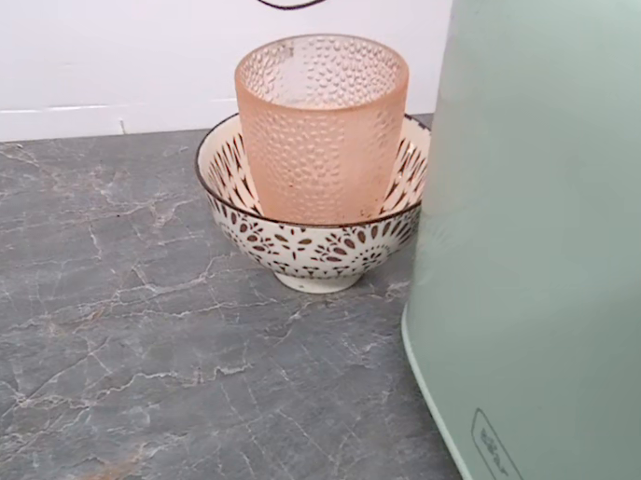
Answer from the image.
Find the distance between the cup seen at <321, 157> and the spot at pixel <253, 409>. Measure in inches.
Approximately 3.9 inches.
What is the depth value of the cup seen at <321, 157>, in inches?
Depth: 10.0 inches.
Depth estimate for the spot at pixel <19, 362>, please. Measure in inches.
Roughly 10.5 inches from the viewpoint.
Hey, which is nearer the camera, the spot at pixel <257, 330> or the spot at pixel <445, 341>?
The nearer one is the spot at pixel <445, 341>.
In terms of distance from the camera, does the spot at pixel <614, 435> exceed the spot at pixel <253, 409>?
no
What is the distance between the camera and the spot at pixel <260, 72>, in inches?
Roughly 11.0 inches.
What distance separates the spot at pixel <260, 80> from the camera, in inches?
The spot at pixel <260, 80> sits about 11.0 inches away.
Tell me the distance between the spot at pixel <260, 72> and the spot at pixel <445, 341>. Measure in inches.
approx 5.4 inches
